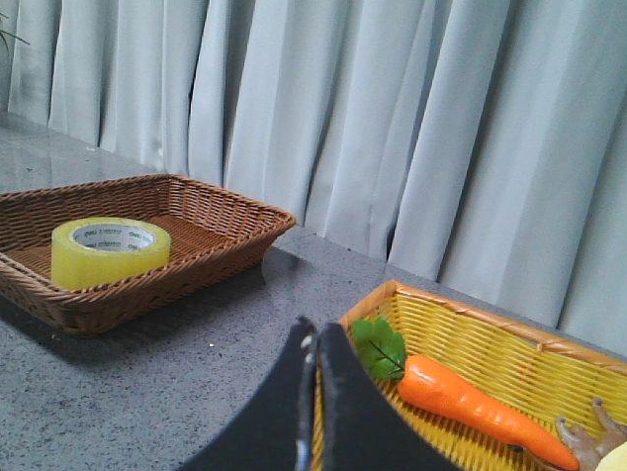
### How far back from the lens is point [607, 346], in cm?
It's roughly 61.6 centimetres from the lens.

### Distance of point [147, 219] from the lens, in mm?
That's 683 millimetres.

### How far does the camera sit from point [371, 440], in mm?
Approximately 68 millimetres.

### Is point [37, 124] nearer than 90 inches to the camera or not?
Yes

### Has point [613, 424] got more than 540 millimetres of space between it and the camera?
No

